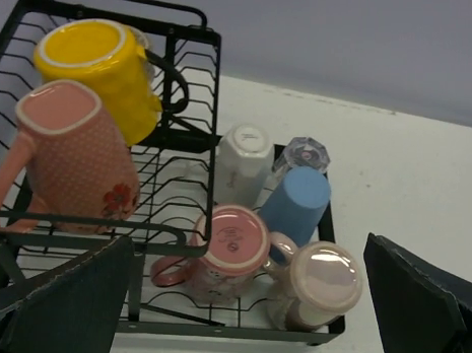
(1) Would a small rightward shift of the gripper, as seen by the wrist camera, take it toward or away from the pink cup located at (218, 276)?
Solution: Away from.
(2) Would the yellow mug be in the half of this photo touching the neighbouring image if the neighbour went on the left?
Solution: Yes.
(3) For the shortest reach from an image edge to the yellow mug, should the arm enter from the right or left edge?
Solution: Left.
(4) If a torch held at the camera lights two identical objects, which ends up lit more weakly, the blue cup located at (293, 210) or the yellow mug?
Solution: The blue cup.
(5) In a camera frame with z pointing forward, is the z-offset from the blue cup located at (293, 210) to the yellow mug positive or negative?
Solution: Negative.
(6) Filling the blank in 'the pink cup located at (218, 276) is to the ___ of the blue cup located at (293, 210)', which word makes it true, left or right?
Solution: Left.
